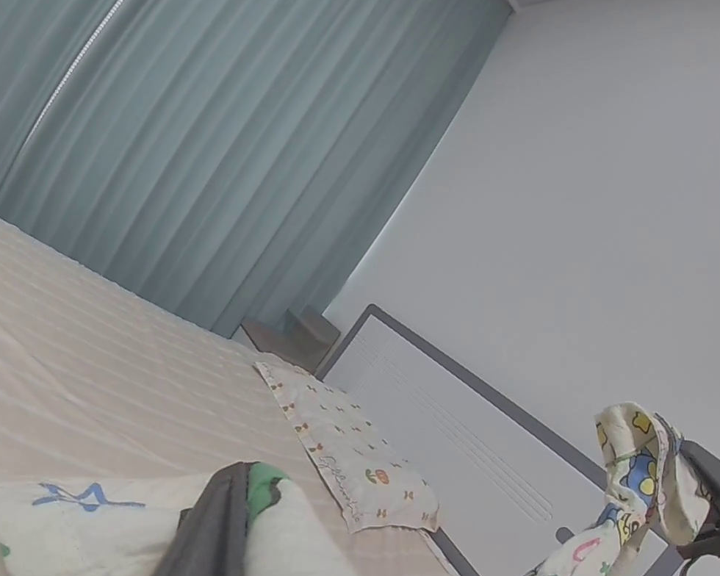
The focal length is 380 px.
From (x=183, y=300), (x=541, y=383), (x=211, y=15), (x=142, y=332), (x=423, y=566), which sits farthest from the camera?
(x=183, y=300)

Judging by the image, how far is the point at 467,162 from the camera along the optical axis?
1831mm

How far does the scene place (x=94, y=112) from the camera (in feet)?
3.74

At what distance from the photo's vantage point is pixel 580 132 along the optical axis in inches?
56.37

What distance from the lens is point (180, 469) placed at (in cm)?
60.1

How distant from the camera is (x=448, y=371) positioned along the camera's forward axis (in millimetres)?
1360

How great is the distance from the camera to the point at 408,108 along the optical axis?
1902 millimetres

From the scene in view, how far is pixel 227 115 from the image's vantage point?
1441 millimetres

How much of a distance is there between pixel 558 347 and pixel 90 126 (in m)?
1.82

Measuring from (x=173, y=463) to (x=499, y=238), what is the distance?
4.449ft

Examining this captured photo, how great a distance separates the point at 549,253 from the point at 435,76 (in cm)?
119.2

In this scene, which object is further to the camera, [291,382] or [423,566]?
[291,382]

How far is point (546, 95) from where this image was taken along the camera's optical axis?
1.64 metres

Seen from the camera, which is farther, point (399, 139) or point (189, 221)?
point (399, 139)

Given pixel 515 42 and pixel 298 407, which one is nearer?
pixel 298 407

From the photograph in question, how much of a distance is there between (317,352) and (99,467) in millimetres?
1402

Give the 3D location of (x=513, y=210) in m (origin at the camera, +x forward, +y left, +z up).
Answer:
(1.516, -0.619, 0.298)

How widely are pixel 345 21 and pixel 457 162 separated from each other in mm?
860

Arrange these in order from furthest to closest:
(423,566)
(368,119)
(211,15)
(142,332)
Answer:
(368,119), (211,15), (142,332), (423,566)

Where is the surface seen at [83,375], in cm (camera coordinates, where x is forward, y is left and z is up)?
(61.4, 53.9, -18.5)

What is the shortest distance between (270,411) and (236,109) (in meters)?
1.22

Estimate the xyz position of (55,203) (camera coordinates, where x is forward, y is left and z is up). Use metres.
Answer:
(1.164, 1.190, 0.345)

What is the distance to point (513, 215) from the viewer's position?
1.50 metres
